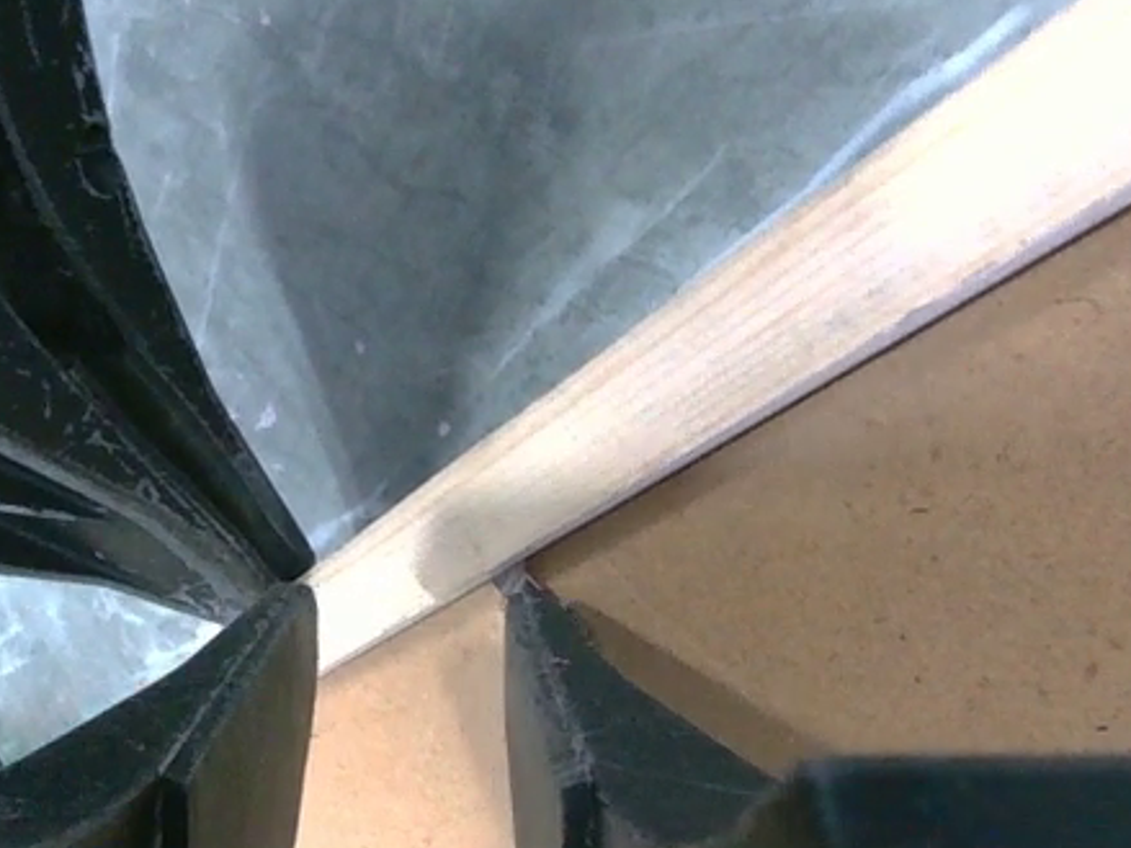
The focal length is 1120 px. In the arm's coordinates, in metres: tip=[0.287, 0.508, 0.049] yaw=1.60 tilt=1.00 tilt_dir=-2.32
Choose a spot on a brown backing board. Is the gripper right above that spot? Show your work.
Brown backing board: pixel (1127, 527)
Where the gripper would land: (484, 586)
Error right in the image: about 0.076 m
Error up in the image: about 0.023 m
Image right, in the arm's axes = (cos(yaw), sin(yaw)) = (cos(1.60), sin(1.60)) = (-0.029, 1.000)
Image up, in the arm's axes = (-sin(yaw), cos(yaw)) = (-1.000, -0.029)
Move = error right * image right + error up * image up = 0.076 * (-0.029, 1.000) + 0.023 * (-1.000, -0.029) = (-0.025, 0.075) m
New position = tip + move = (0.287, 0.508) + (-0.025, 0.075) = (0.262, 0.583) m
Distance to move = sqrt((-0.025)^2 + 0.075^2) = 0.079 m
Lined up (within 0.02 m)? 0.079 >= 0.02, so no
